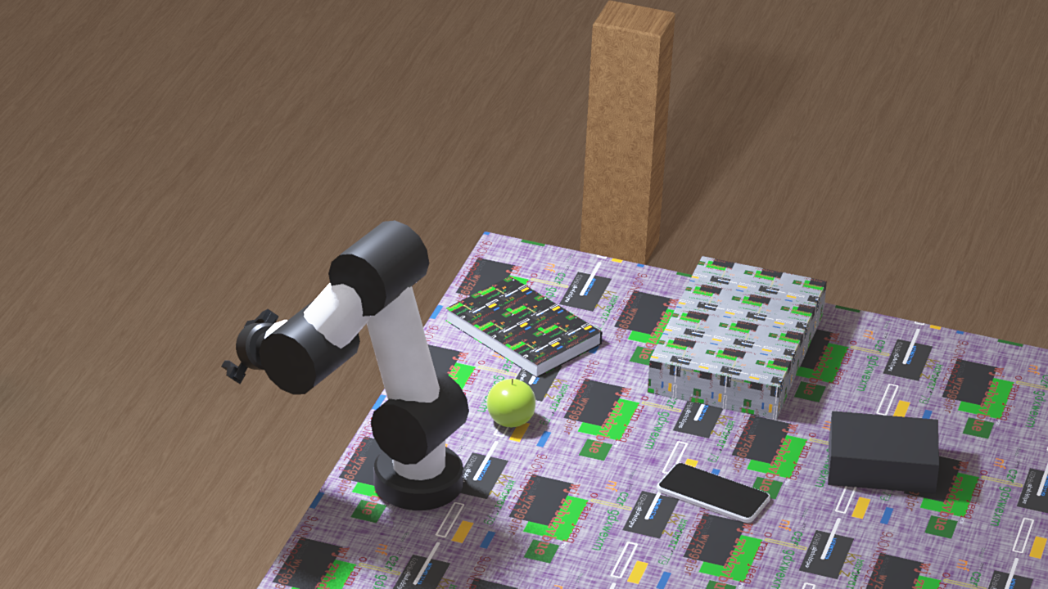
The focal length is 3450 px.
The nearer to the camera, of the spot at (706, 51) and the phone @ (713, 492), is the phone @ (713, 492).
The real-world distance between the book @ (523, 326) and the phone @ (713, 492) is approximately 0.4 metres.
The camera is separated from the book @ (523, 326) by 4.9 metres.
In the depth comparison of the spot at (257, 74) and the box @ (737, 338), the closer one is the box @ (737, 338).
